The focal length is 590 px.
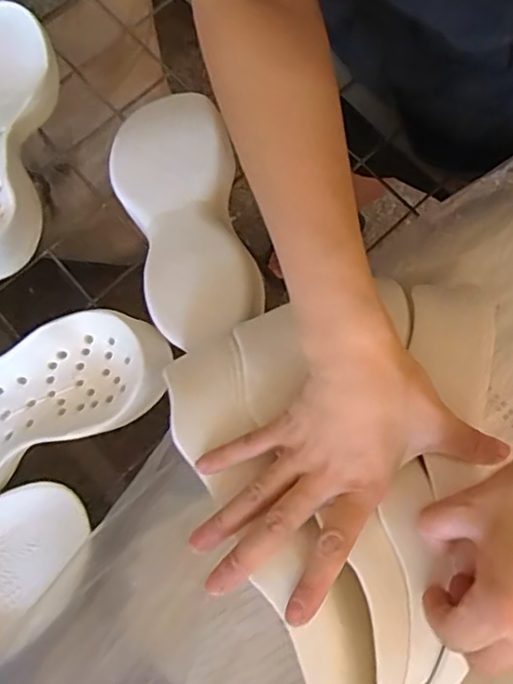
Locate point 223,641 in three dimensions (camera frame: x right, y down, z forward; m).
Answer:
(-0.017, 0.206, 0.435)

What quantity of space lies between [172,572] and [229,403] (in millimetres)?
137

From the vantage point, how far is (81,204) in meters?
1.143

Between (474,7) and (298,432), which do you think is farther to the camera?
(298,432)

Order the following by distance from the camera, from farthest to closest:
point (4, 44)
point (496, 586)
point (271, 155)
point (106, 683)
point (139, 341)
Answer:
1. point (4, 44)
2. point (139, 341)
3. point (106, 683)
4. point (271, 155)
5. point (496, 586)

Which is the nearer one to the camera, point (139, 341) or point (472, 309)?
point (472, 309)

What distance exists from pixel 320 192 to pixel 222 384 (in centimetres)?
15.1

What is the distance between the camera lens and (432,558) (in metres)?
0.326

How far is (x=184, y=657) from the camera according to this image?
419 mm

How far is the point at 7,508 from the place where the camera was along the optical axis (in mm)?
499

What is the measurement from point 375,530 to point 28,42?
531mm

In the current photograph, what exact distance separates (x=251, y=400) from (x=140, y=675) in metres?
0.194

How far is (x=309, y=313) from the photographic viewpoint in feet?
1.026

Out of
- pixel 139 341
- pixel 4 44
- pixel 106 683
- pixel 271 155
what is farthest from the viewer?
pixel 4 44

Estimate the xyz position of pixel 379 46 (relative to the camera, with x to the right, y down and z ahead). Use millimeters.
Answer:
(97, -229, 430)

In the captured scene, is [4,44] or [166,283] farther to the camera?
[4,44]

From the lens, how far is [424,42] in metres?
0.401

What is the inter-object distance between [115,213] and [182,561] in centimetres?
88.8

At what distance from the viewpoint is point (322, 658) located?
12.77 inches

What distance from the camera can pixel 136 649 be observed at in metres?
0.420

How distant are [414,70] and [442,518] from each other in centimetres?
33.3

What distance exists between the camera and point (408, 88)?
45.0 centimetres

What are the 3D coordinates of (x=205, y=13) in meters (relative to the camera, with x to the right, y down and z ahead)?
(-0.024, -0.171, 0.303)
